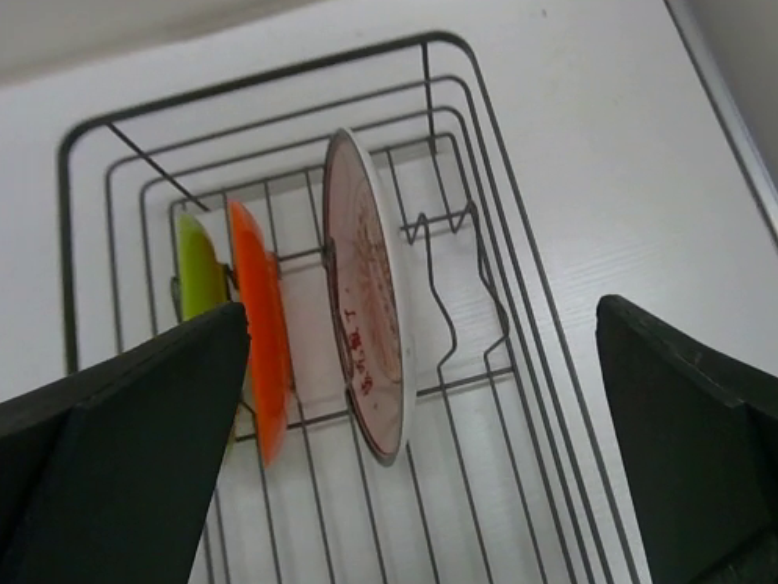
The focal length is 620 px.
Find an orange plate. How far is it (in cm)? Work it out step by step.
Position in the image: (254, 265)
Opposite edges: (249, 213), (280, 442)
Apparent span = √((280 − 249)² + (442 − 213)²) = 231 px
Physical span ≈ 12.1 cm
Depth = focal length × physical span / apparent span = 620 × 12.1 / 231 = 32.5 cm
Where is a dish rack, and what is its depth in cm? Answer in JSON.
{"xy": [497, 504], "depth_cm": 38.2}
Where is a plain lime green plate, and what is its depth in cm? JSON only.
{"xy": [201, 274], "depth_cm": 30.3}
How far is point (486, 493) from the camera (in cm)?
38.5
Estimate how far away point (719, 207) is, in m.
0.432
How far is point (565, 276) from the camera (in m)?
0.425
